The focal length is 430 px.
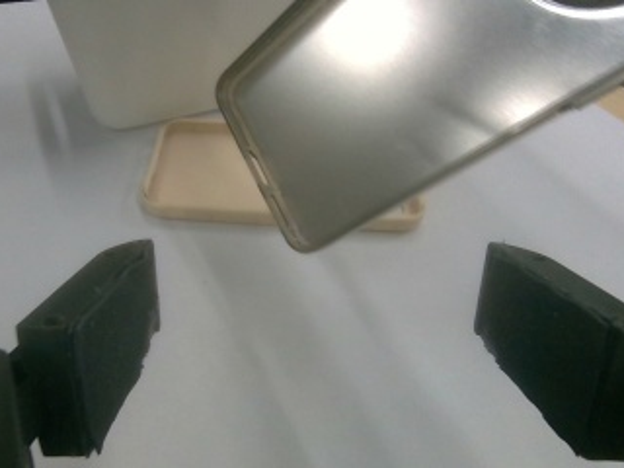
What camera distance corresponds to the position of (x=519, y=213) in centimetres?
27.9

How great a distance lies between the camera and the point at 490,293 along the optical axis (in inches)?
3.82

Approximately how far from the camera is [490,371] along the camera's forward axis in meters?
0.21

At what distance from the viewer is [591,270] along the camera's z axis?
25.8 cm

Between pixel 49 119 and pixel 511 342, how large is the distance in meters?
0.31

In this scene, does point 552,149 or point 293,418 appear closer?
point 293,418

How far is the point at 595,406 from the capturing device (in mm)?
71

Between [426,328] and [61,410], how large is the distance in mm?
185

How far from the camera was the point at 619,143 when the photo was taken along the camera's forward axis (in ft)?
1.12

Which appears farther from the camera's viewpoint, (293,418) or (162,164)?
(162,164)

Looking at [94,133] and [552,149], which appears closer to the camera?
[94,133]

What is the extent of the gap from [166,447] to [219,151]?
0.18m

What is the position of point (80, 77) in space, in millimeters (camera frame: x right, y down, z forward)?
(-139, -95, 245)

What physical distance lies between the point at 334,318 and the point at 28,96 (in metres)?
0.27

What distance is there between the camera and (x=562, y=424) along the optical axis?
0.08m

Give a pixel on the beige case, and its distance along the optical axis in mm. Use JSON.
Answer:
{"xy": [203, 176], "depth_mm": 262}

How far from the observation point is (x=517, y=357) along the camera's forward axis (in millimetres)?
89

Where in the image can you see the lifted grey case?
(424, 108)

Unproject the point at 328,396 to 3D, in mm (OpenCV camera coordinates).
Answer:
(7, 73, 192)
